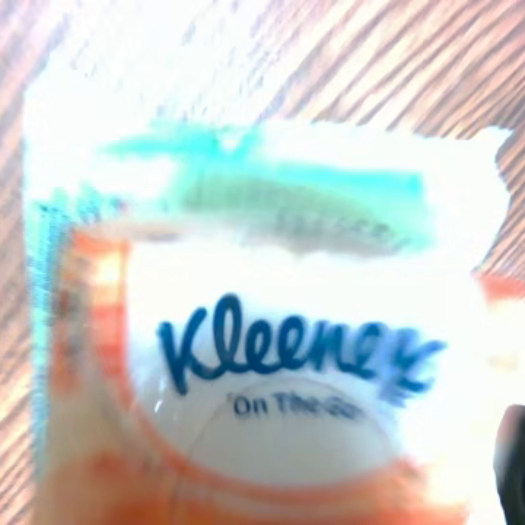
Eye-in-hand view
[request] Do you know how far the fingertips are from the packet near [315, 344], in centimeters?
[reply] 9.6
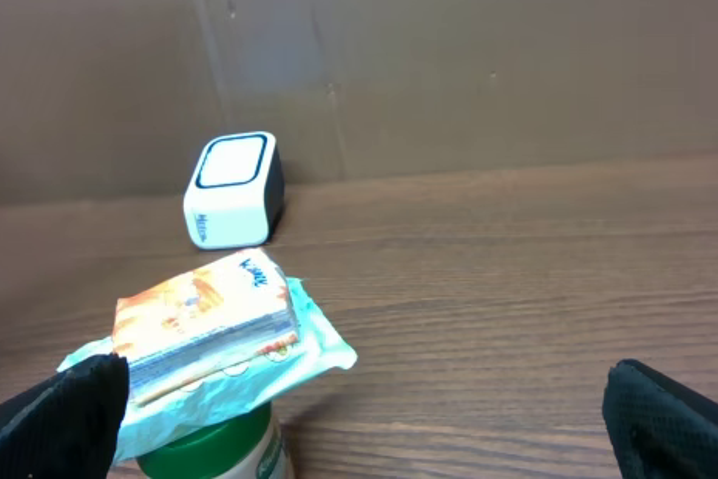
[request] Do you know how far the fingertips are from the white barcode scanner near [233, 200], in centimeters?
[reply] 43.6
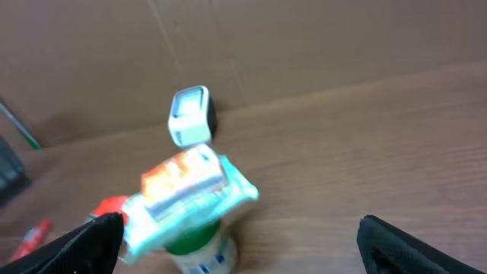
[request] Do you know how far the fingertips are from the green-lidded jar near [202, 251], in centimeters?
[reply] 16.4
